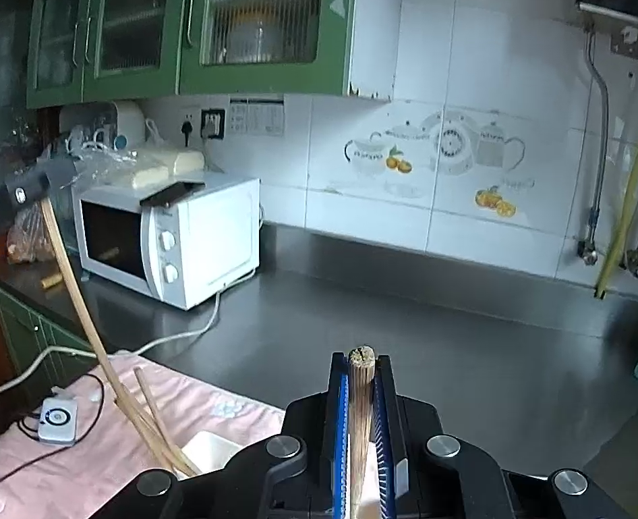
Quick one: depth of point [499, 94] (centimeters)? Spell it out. Eighty-two centimetres.
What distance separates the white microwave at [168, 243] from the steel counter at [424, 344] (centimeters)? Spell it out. Fifty-eight centimetres.
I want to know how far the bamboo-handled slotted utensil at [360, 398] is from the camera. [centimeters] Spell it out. Eleven centimetres.
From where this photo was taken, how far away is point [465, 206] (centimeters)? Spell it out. Ninety-three centimetres.
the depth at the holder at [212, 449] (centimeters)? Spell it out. Thirty-eight centimetres.
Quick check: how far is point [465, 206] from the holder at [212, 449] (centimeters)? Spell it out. Seventy-nine centimetres.
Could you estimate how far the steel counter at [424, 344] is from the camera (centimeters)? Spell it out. Eighty-four centimetres.
